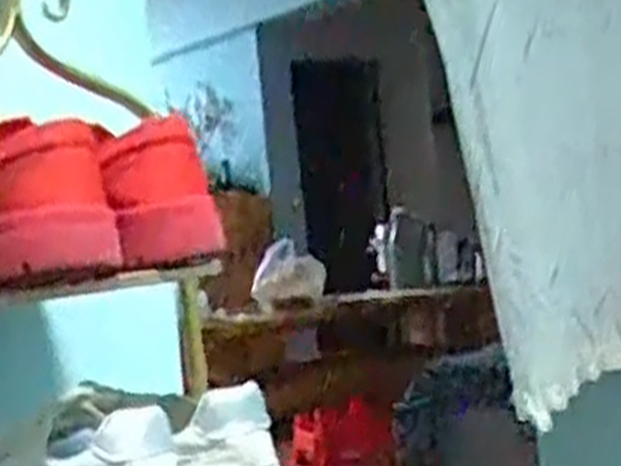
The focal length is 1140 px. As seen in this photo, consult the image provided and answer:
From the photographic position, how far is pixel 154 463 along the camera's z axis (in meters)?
0.675

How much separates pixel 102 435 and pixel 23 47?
30.4cm

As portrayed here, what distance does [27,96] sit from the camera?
32.98 inches

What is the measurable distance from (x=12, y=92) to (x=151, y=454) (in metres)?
0.316

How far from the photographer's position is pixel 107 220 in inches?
25.31

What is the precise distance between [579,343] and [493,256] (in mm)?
250

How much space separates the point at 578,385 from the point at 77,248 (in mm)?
1438

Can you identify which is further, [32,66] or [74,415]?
[32,66]

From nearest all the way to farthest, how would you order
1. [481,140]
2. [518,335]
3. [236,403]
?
[236,403] < [481,140] < [518,335]

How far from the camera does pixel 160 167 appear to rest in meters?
0.721

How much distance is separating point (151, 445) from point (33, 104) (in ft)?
0.972

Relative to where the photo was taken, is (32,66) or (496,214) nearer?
(32,66)

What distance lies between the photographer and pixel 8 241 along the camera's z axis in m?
0.641

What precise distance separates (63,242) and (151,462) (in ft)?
0.469

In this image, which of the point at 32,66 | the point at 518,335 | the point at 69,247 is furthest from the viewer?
the point at 518,335

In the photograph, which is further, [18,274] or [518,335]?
[518,335]

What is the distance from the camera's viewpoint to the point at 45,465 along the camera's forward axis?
66.3 centimetres

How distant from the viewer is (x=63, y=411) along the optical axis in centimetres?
73.8

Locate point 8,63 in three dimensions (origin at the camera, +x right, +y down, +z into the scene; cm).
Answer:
(-22.0, -12.3, 82.4)

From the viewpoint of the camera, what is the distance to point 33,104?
0.841m

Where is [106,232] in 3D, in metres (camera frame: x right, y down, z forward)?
(-0.116, 0.000, 0.646)

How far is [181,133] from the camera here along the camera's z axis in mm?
716

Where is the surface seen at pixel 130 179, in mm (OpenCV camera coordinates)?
(-117, -35, 736)
